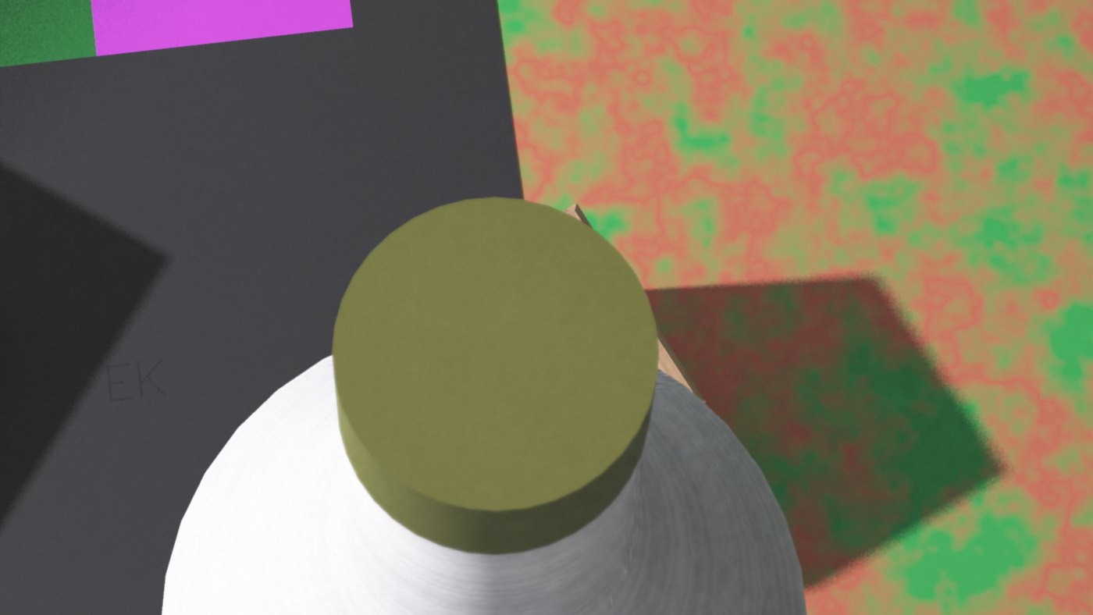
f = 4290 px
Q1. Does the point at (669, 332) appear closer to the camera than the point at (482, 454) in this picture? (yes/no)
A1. No

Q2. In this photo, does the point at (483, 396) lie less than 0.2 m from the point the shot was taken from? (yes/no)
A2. No

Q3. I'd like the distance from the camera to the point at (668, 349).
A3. 0.658 m

